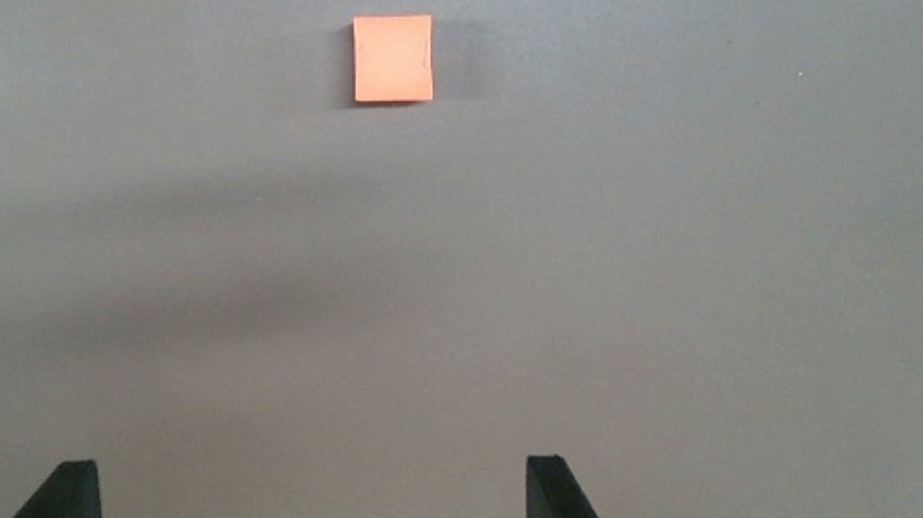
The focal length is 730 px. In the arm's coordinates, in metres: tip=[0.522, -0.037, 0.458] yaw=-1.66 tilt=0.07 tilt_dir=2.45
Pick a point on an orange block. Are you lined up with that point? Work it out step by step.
Orange block: pixel (392, 43)
Spot straight below the gripper: (366, 180)
Offset right in the image: about 0.021 m
Offset up in the image: about 0.111 m
Image right, in the arm's axes = (cos(yaw), sin(yaw)) = (cos(-1.66), sin(-1.66)) = (-0.089, -0.996)
Image up, in the arm's axes = (-sin(yaw), cos(yaw)) = (0.996, -0.089)
Move = offset right * image right + offset up * image up = 0.021 * (-0.089, -0.996) + 0.111 * (0.996, -0.089) = (0.109, -0.031) m
New position = tip + move = (0.522, -0.037) + (0.109, -0.031) = (0.631, -0.068) m
Length of the move = sqrt(0.109^2 + (-0.031)^2) = 0.113 m
Lined up (within 0.02 m)? 0.113 >= 0.02, so no
